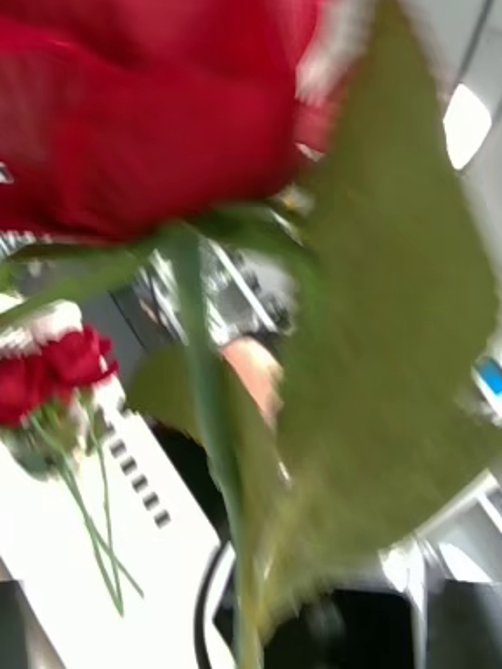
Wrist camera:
Which is more close to camera, pixel (80, 450) or pixel (47, 629)? -> pixel (47, 629)
does pixel (132, 539) sit closer to the lens than pixel (9, 483) does -> no
how far away is pixel (143, 610) from pixel (132, 539) -> about 84 mm
So how far away from us is pixel (37, 609) in this picture? -> about 593 mm
Say the depth of pixel (143, 610). -> about 790 mm
What's the z-distance of pixel (145, 536) from the camera? -> about 841 mm
